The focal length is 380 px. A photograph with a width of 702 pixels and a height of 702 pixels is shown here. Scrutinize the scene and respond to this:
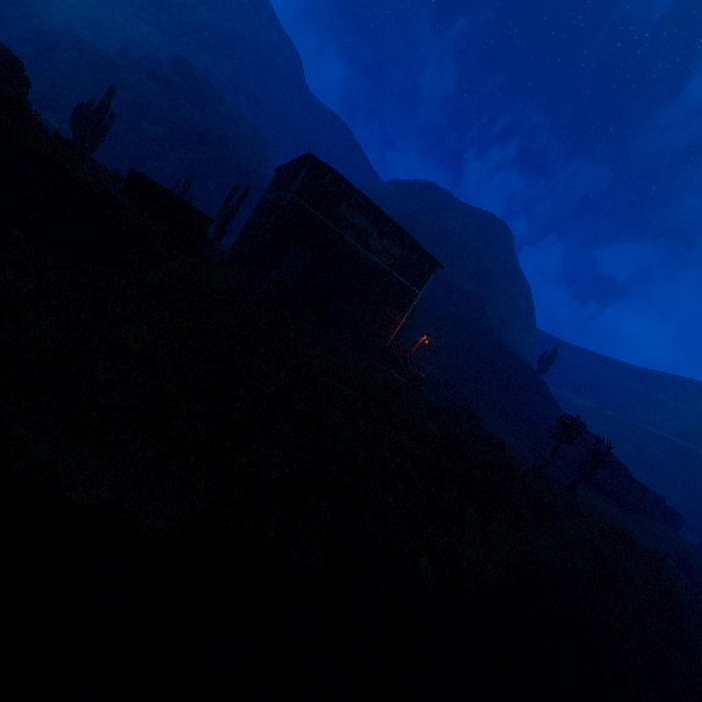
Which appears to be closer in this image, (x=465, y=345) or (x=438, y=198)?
(x=465, y=345)

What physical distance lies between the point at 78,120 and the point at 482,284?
46127mm

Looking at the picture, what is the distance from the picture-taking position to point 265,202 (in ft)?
79.0

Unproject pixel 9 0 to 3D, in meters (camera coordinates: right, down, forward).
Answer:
(-44.99, -46.13, 48.61)

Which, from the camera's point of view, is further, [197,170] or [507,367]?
[197,170]

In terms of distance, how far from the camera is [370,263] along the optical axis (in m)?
22.3

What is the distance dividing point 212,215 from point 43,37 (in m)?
30.6

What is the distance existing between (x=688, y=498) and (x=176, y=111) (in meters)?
78.3

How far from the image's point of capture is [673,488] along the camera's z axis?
5116cm

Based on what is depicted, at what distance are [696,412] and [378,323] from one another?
8568 centimetres

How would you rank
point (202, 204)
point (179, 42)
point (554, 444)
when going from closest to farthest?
point (554, 444), point (202, 204), point (179, 42)

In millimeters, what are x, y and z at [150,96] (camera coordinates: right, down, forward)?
(-23325, -29647, 43666)

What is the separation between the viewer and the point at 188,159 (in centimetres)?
4252

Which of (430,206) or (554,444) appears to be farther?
(430,206)

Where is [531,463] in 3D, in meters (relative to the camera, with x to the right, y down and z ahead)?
(10.68, 6.61, 23.20)

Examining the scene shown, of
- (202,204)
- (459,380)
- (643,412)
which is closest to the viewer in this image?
(459,380)

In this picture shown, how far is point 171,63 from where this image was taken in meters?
50.4

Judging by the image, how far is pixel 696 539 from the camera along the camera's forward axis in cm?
4439

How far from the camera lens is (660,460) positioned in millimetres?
55104

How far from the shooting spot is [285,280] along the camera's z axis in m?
28.7

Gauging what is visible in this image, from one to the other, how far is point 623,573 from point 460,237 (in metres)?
50.7

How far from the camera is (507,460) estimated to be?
1645 cm

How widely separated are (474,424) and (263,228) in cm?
1613
